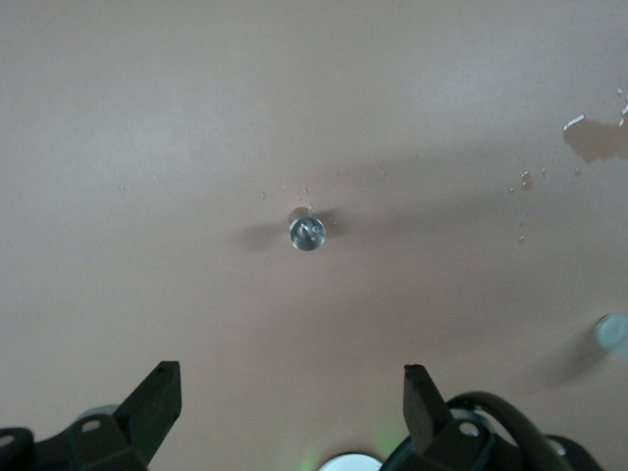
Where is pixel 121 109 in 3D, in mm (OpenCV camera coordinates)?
(-290, -193, 559)

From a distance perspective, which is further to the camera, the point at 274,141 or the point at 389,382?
the point at 389,382

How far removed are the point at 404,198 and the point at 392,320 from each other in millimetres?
218

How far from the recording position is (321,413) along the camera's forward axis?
2.326 feet

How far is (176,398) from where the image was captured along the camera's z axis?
148 millimetres

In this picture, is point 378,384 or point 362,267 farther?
point 378,384

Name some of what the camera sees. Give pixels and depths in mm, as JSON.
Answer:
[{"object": "jigger", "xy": [307, 233], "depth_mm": 512}]

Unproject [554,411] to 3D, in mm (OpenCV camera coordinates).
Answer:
(481, 347, 761)

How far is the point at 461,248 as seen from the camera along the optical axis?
663 mm

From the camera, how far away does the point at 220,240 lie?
61.8 centimetres

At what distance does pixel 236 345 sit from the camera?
66.1 cm

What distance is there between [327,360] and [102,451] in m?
0.621

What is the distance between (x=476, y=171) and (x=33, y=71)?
2.258 feet

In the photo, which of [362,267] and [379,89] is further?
[362,267]

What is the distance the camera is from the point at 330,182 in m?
0.614

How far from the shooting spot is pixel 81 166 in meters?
0.572

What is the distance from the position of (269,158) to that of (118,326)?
0.377m

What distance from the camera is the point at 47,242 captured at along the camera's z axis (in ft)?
1.939
